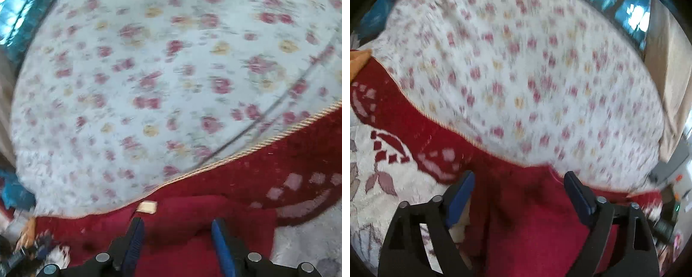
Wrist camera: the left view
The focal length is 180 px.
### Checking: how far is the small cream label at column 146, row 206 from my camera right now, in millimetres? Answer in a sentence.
The small cream label at column 146, row 206 appears at a camera distance of 305 mm.

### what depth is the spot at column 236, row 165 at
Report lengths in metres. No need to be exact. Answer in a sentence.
Relative to the camera, the spot at column 236, row 165 sits at a depth of 0.27 m.

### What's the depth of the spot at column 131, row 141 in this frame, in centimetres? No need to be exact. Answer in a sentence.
The distance between the lens and the spot at column 131, row 141 is 34 cm.

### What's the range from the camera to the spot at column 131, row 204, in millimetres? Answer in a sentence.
The spot at column 131, row 204 has a depth from the camera of 391 mm.

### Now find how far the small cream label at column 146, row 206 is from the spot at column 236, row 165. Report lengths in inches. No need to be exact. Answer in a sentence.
The distance from the spot at column 236, row 165 to the small cream label at column 146, row 206 is 7 in.

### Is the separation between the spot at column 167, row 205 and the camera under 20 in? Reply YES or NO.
YES

